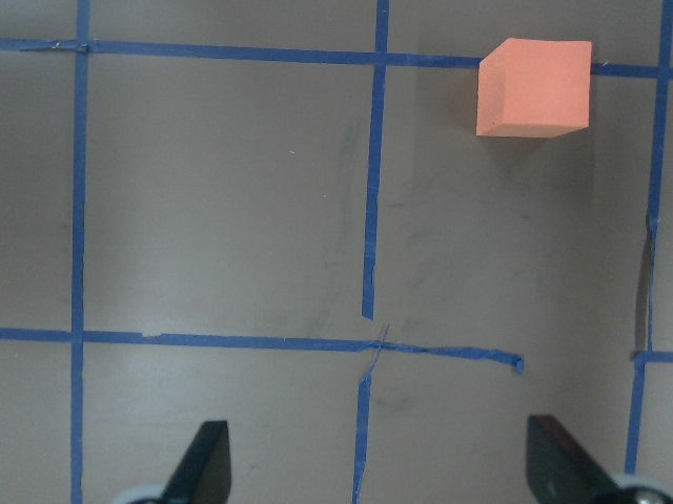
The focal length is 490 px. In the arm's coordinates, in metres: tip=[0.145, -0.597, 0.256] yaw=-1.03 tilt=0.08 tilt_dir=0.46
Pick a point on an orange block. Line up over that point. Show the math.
Orange block: pixel (533, 81)
Spot straight below the gripper: (352, 317)
Gap right in the picture ≈ 0.127 m
Gap up in the picture ≈ 0.175 m
Picture right, in the arm's axes = (cos(yaw), sin(yaw)) = (cos(-1.03), sin(-1.03)) = (0.515, -0.857)
Picture up, in the arm's axes = (-sin(yaw), cos(yaw)) = (0.857, 0.515)
Move = gap right × picture right + gap up × picture up = 0.127 × (0.515, -0.857) + 0.175 × (0.857, 0.515) = (0.215, -0.019) m
Target = tip + move = (0.145, -0.597) + (0.215, -0.019) = (0.360, -0.616) m
Distance to move = √(0.215² + (-0.019)²) = 0.216 m
Lined up before moving (within 0.02 m)? 0.216 ≥ 0.02, so no
